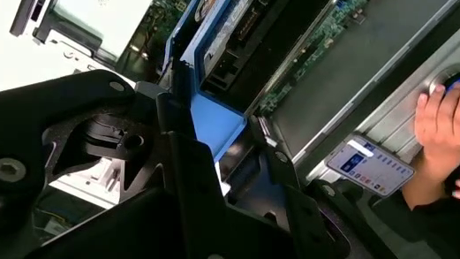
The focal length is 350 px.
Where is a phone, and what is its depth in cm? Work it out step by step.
Position in the image: (368, 164)
Endpoints: (358, 184), (380, 147)
Size in pixels = √((380 − 358)² + (184 − 147)²) = 43 px
Real size ≈ 8.0 cm
Distance from the camera = focal length × real size ÷ size in pixels = 350 × 8.0 ÷ 43 = 65.1 cm
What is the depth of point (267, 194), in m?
0.109
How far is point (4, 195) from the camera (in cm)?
6.3
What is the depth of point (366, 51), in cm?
40.4
